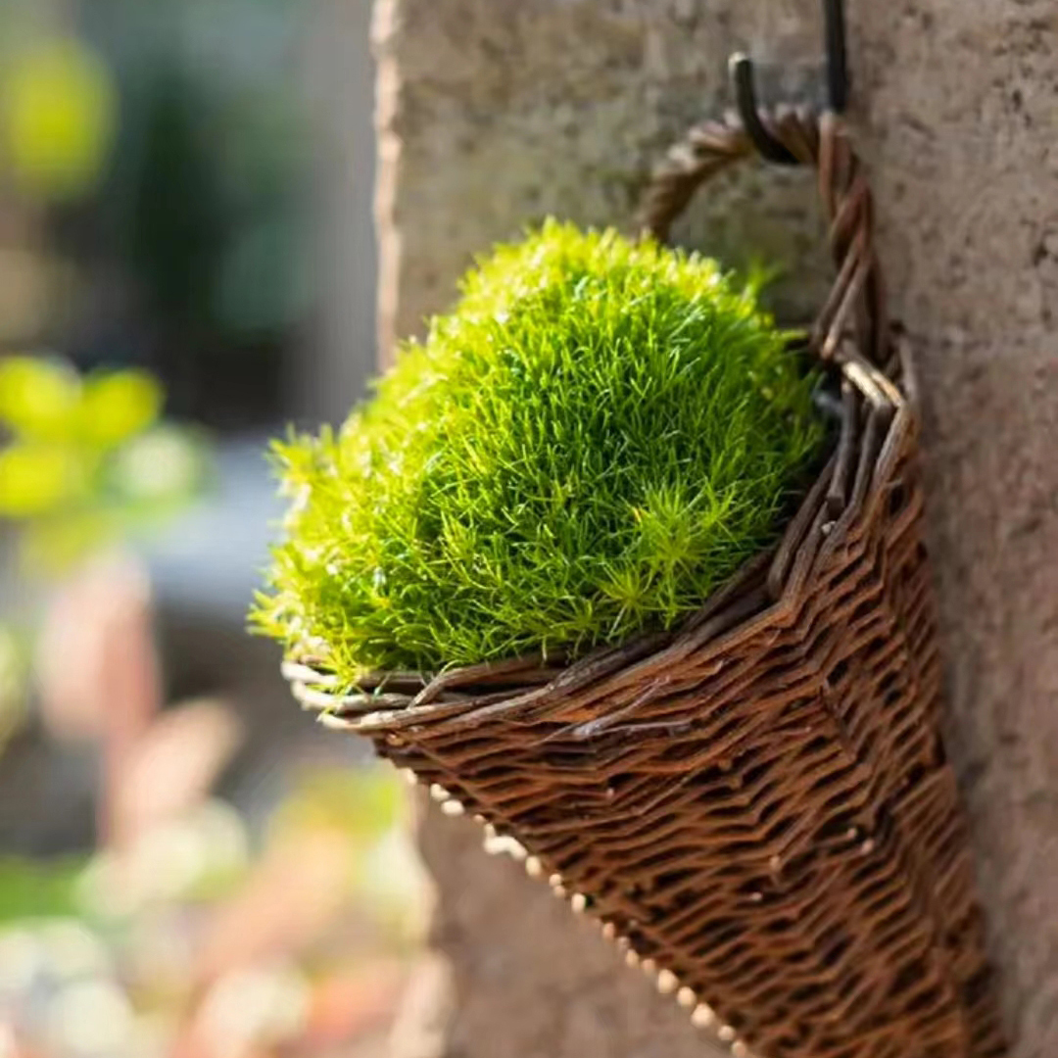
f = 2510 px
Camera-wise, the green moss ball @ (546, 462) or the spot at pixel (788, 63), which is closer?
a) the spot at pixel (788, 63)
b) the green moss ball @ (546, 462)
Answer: b) the green moss ball @ (546, 462)
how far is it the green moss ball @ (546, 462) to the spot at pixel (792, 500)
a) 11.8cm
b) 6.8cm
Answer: b) 6.8cm
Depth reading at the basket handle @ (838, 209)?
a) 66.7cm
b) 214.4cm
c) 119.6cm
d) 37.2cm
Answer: a) 66.7cm
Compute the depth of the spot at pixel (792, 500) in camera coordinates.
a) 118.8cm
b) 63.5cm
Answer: b) 63.5cm
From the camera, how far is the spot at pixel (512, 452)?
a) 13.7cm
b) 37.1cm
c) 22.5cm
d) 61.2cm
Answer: d) 61.2cm
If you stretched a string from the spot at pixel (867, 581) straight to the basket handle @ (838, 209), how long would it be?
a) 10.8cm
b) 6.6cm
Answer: a) 10.8cm
